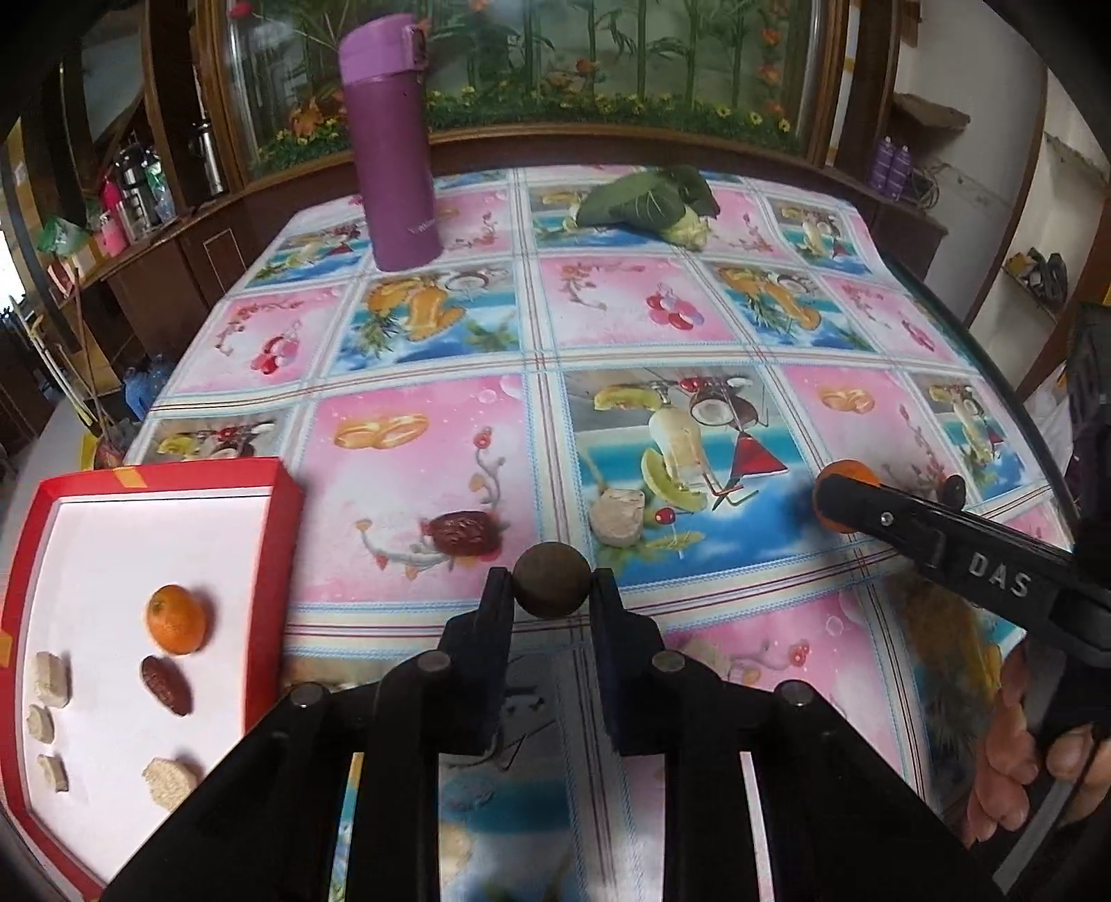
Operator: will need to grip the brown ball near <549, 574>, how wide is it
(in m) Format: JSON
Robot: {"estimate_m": 0.022}
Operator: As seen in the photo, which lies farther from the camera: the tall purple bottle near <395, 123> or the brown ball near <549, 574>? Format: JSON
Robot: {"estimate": "tall purple bottle"}
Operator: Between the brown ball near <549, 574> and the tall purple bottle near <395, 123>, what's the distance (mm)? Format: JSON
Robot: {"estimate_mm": 325}
